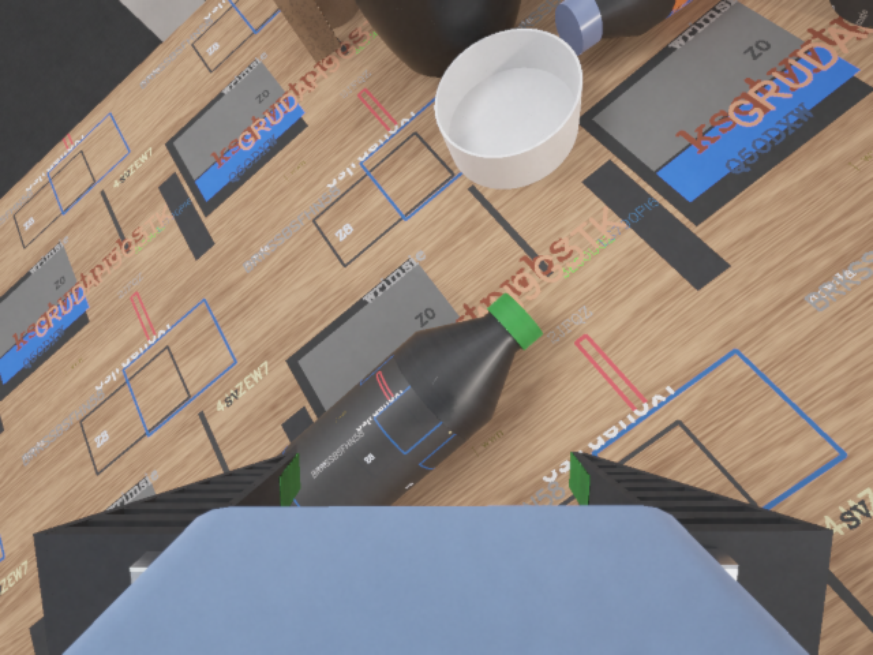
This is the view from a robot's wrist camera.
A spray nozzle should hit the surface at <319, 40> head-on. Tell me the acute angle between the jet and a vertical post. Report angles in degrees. 90
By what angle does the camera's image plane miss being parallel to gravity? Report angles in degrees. 69
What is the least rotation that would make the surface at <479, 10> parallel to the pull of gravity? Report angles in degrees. 7
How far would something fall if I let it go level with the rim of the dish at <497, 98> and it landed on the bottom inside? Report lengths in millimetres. 28
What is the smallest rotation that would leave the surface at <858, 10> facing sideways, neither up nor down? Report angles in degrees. 8
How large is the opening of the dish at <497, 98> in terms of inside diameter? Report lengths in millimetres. 84
